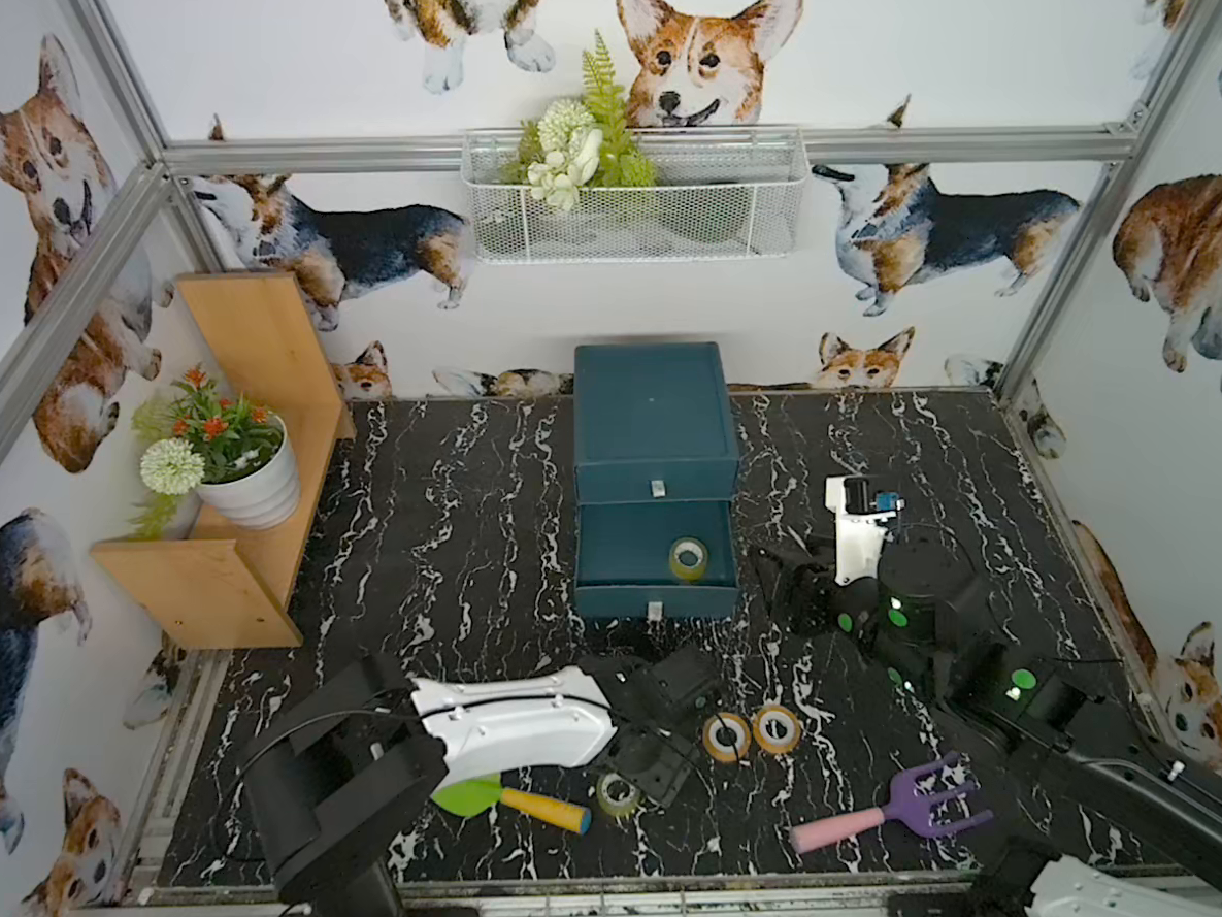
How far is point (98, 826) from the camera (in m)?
0.825
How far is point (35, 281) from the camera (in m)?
0.745
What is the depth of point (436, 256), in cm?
107.5
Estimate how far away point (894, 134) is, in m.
0.960
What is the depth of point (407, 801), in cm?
45.1
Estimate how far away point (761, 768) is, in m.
0.869
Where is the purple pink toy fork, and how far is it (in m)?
(914, 807), 0.839 m
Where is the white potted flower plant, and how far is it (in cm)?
(197, 444), 88.6 cm
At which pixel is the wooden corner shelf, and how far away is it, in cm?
(219, 585), 83.4 cm
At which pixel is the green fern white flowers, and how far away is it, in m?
(572, 145), 0.807 m
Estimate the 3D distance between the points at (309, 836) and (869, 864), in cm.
60.3
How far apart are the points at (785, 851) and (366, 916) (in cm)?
43.2
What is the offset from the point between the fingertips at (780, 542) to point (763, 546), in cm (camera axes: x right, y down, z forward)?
-2.4, 0.0, -3.9
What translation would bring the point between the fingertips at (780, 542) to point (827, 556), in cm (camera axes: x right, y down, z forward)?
2.0, 0.3, -9.4
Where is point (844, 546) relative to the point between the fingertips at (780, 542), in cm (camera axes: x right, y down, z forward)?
3.3, -0.7, -10.0
